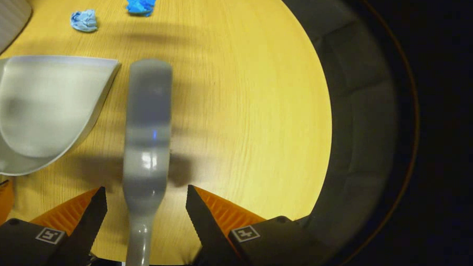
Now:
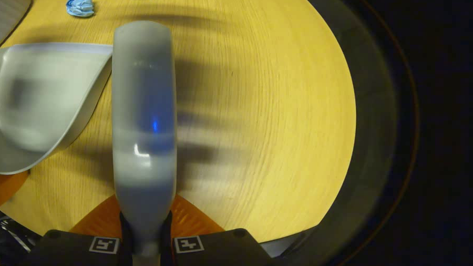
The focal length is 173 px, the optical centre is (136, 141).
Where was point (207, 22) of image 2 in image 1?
[194, 40]
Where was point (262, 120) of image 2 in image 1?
[240, 126]
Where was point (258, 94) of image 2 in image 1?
[236, 104]
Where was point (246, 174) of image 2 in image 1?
[228, 173]
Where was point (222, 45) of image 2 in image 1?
[206, 62]
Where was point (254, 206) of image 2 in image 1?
[239, 202]
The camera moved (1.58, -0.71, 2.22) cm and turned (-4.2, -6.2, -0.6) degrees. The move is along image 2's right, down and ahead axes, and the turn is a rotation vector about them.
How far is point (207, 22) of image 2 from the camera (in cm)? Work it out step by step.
Match in image 1: (194, 40)
Lens distortion: too large to triangulate
Depth by eye ≈ 13.3 cm
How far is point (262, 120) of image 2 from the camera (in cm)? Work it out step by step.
Match in image 1: (240, 126)
Lens distortion: too large to triangulate
Depth by eye ≈ 13.5 cm
